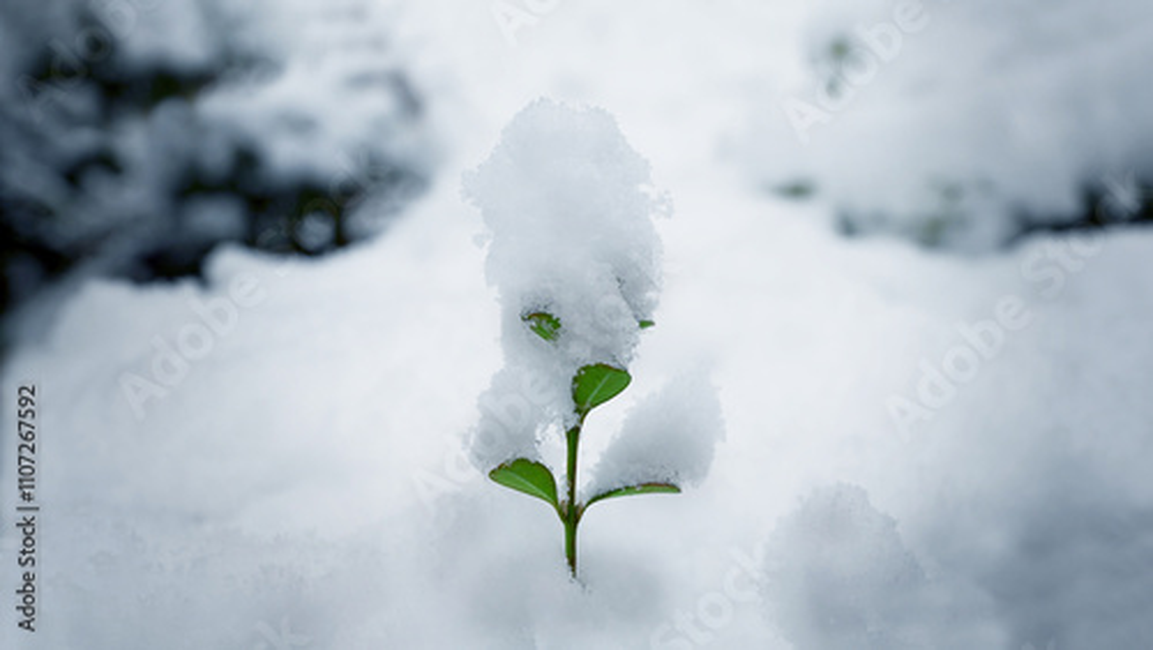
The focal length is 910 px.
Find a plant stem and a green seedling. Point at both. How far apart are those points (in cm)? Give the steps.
Plant stem: at (573, 499), depth ≈ 23.6 cm
Green seedling: at (584, 404), depth ≈ 22.9 cm
Offset in the image plane ≈ 2.5 cm
Depth offset = 23.6 - 22.9 = 0.7 cm
Straight-line distance = √(offset in the image plane² + depth offset²) = √(2.5² + 0.7²) = 2.6 cm
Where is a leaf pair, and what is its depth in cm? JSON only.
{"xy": [547, 485], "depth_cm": 23.4}
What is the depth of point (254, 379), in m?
0.335
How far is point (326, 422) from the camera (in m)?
0.312
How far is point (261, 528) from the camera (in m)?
0.272
